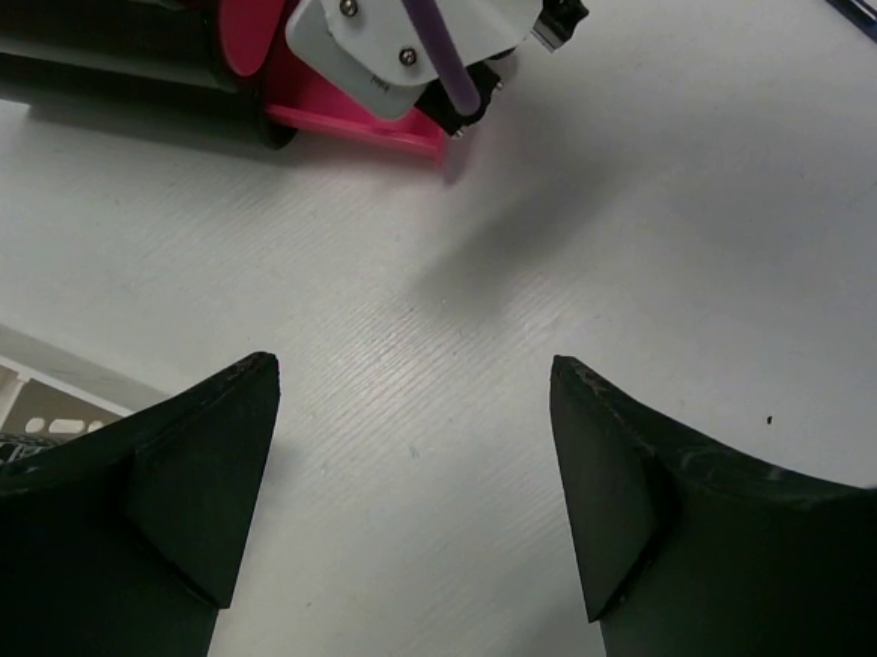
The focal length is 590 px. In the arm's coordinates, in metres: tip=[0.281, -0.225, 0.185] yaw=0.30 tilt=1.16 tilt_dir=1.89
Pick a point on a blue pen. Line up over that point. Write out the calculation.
Blue pen: pixel (850, 3)
Where the gripper would land: (445, 421)
Error right in the picture ~ 0.246 m
Error up in the picture ~ 0.244 m
Picture right, in the arm's axes = (cos(yaw), sin(yaw)) = (cos(0.30), sin(0.30)) = (0.955, 0.296)
Picture up, in the arm's axes = (-sin(yaw), cos(yaw)) = (-0.296, 0.955)
Move = error right * picture right + error up * picture up = 0.246 * (0.955, 0.296) + 0.244 * (-0.296, 0.955) = (0.163, 0.306) m
Goal = tip + move = (0.281, -0.225) + (0.163, 0.306) = (0.444, 0.081) m
Distance to move = sqrt(0.163**2 + 0.306**2) = 0.347 m
Lined up already (within 0.02 m)? 0.347 >= 0.02, so no
